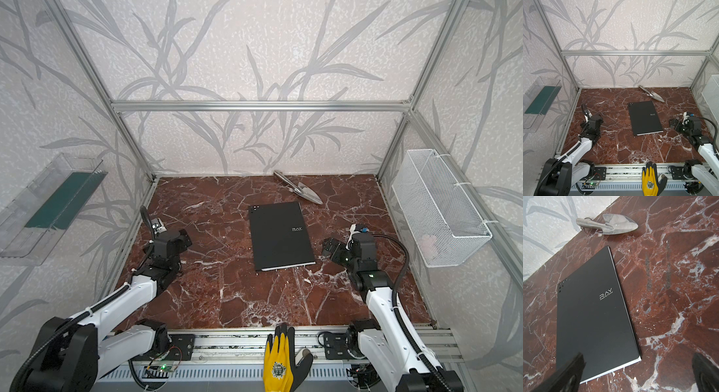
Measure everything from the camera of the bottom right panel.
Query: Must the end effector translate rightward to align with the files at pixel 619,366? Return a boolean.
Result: False
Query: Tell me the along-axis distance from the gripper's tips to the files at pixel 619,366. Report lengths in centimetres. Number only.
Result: 7.7
